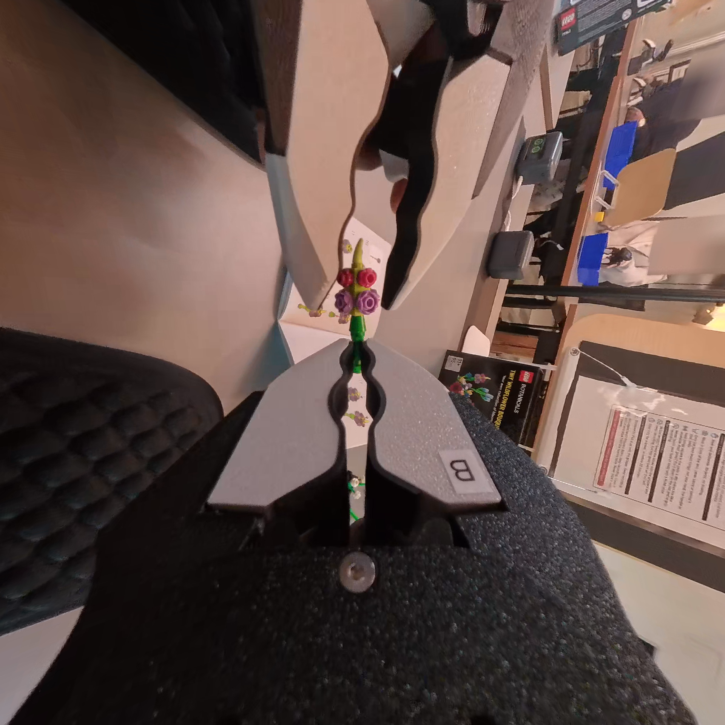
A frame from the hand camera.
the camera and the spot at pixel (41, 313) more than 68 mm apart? Yes.
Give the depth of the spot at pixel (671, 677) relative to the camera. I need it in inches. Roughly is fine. 121 in.
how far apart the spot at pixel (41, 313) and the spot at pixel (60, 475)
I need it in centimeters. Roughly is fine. 7 cm.
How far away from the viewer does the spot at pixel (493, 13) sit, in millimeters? 93 mm.
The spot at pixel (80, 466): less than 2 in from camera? No.
